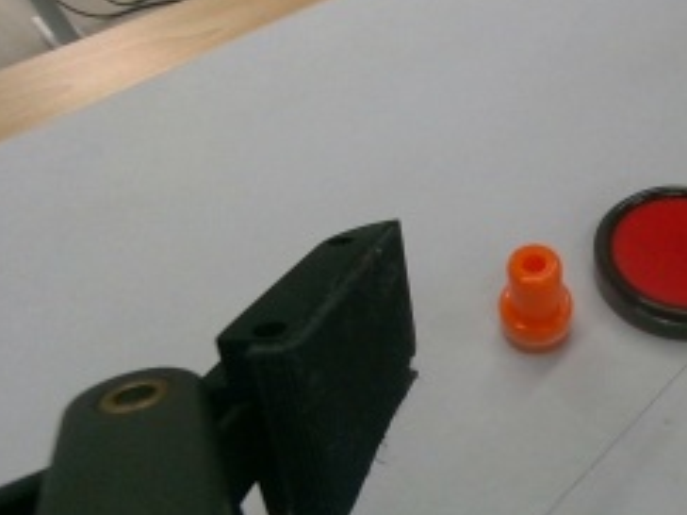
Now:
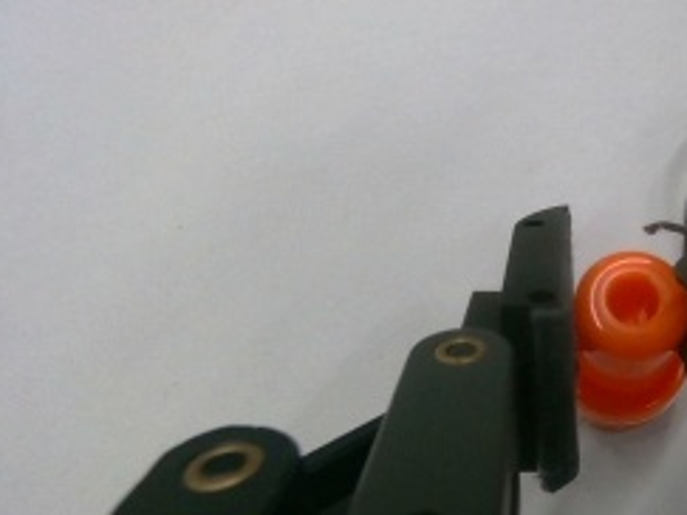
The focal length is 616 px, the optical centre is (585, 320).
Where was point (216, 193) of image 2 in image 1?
[328, 226]
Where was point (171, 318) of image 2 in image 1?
hidden
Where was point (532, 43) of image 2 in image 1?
[518, 159]
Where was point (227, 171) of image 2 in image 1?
[335, 215]
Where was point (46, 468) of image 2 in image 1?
hidden
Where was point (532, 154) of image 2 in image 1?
[508, 217]
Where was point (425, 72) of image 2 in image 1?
[453, 170]
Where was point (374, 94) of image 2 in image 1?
[423, 181]
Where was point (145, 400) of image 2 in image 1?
hidden
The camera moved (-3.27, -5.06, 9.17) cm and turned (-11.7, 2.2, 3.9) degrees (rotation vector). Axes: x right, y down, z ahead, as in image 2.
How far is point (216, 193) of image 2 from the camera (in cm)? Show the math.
In image 1: (328, 226)
Lens distortion: small
Corrected for the turn = (328, 226) rotated by (11.7, -2.2, -3.9) degrees = (275, 109)
Disparity in y = 109 − 193 = -84 px
Pixels from centre = 109 − 320 = -211 px
Depth = (focal length × move down − pixels from centre × move ahead) ÷ disparity = (616 × (-5.06) − (-211) × 9.17) ÷ (-84) = (-3116.96 − (-1934.87)) ÷ (-84) = -1182.09 ÷ (-84) = 14.1 cm
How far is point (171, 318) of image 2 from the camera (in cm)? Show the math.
In image 1: hidden, so can't triangulate
Depth ≈ 12.6 cm
